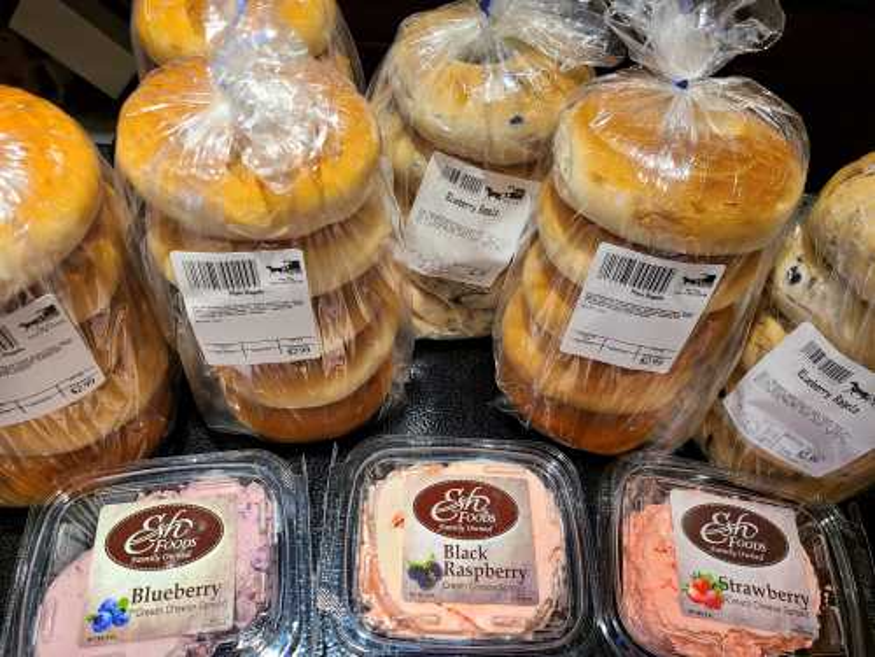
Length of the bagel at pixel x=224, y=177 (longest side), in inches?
4.3 in.
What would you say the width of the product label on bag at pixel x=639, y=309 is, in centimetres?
6.2 cm.
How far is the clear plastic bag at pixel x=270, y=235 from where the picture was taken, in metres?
0.508 m.
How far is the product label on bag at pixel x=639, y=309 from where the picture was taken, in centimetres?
54.3 cm.
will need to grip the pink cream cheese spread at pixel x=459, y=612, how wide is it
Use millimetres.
91 mm.
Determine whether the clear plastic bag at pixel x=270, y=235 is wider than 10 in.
No.
